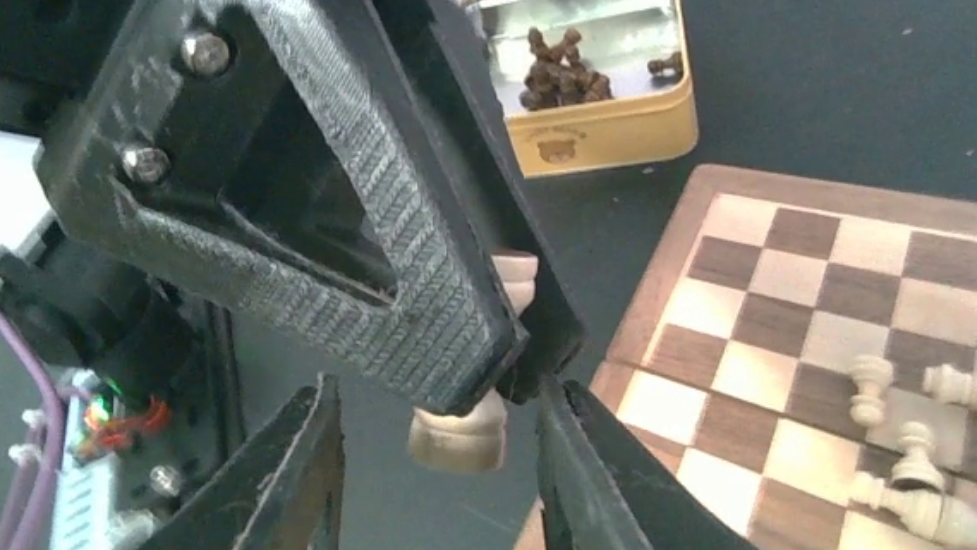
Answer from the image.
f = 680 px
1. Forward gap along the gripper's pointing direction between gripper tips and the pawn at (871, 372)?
~5.8 inches
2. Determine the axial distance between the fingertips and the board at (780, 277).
~8.4 inches
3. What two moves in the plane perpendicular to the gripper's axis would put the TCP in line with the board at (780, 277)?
6.9 inches to the right, 4.6 inches down
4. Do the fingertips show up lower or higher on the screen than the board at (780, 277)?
lower
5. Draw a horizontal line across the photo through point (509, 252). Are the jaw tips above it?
no
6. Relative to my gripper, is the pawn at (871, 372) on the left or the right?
right
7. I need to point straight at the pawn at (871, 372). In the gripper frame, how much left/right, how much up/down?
7.2 inches to the right, 4.7 inches down
